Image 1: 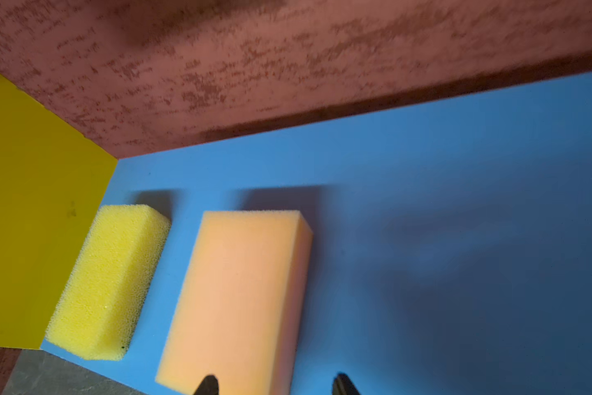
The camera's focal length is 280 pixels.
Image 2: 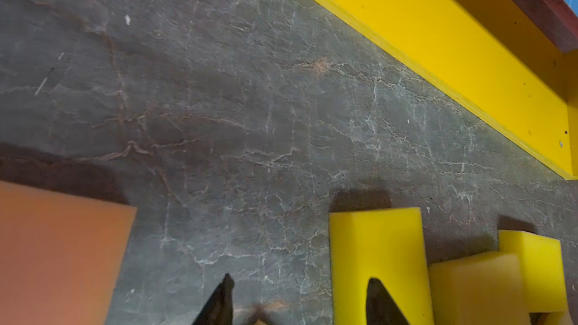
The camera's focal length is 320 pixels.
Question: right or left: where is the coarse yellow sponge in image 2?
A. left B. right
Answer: B

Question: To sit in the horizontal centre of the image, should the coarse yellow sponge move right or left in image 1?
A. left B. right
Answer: B

